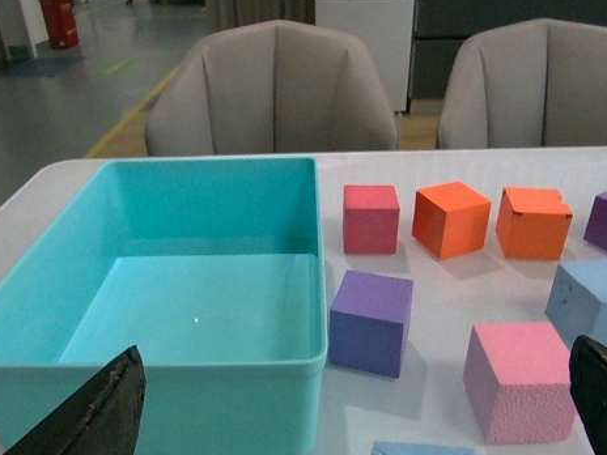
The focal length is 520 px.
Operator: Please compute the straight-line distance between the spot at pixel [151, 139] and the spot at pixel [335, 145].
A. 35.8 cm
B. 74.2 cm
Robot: A
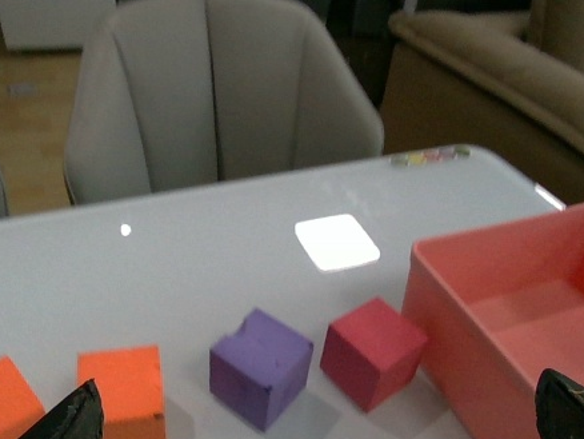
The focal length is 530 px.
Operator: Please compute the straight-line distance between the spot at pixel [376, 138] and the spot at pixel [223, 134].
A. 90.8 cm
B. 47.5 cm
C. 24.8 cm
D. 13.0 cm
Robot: C
